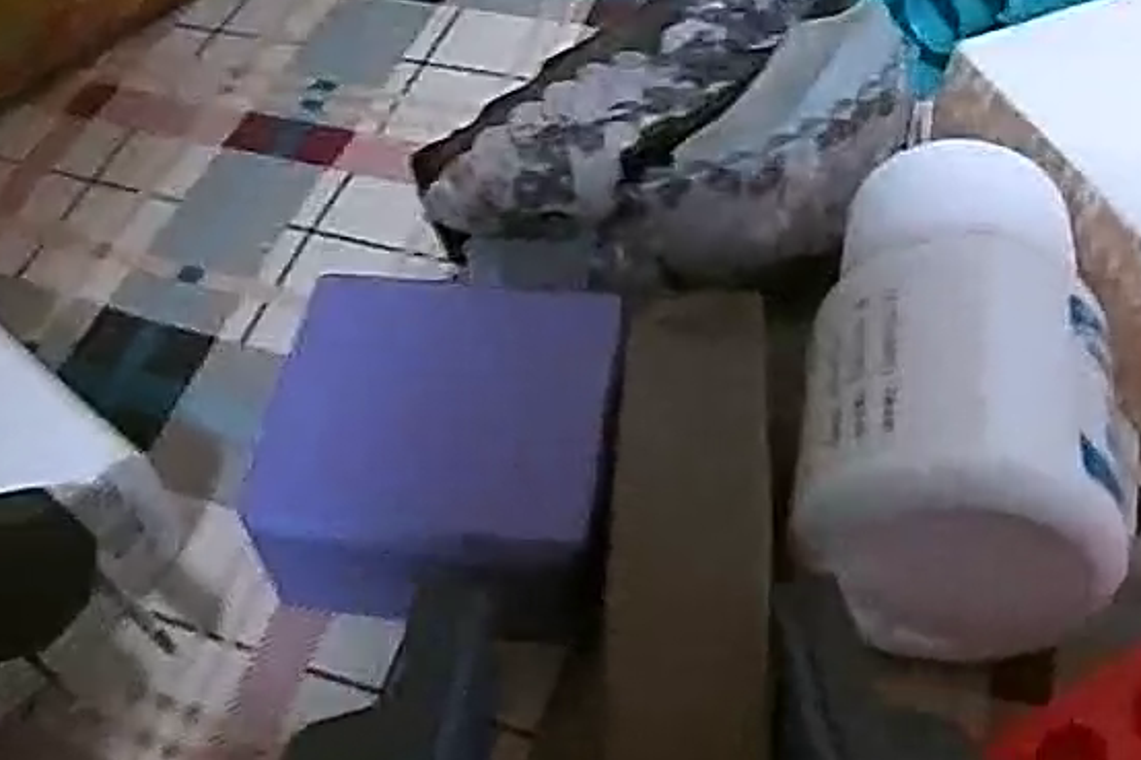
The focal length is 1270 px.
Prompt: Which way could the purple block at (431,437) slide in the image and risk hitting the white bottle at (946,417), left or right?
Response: right

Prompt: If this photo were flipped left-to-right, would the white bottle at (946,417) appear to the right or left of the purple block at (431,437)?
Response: left

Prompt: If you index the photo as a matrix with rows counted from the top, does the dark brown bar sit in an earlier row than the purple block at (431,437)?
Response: no

